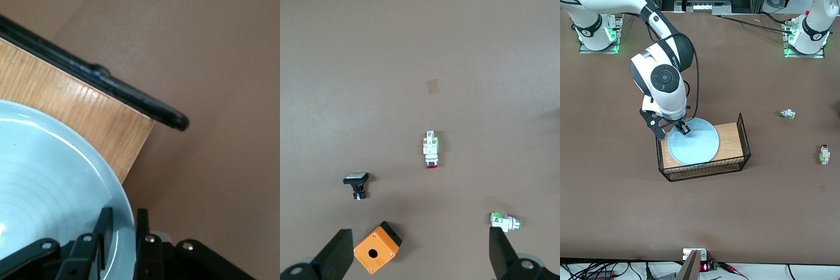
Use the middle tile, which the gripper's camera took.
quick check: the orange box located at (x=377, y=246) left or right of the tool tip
left
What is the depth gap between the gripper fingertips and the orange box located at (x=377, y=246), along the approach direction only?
331 mm
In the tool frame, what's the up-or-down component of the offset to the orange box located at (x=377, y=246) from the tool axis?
down by 191 mm
